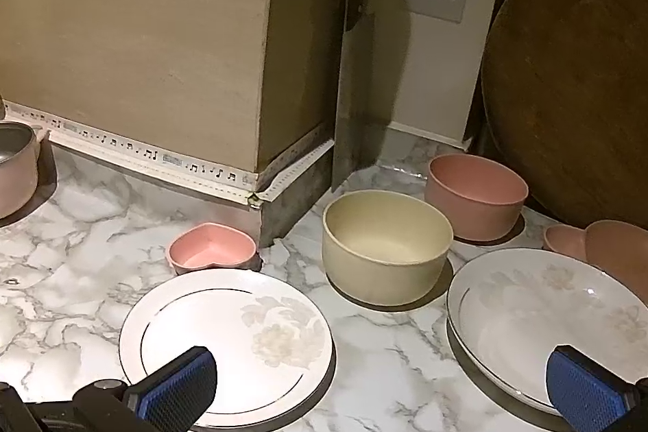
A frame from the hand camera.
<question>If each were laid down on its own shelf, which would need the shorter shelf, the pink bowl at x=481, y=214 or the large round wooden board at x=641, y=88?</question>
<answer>The pink bowl.</answer>
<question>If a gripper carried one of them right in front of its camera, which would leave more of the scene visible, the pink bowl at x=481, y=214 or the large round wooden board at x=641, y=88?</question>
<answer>The pink bowl.</answer>
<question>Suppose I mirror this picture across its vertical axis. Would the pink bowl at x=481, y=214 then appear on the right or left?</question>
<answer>Left.</answer>
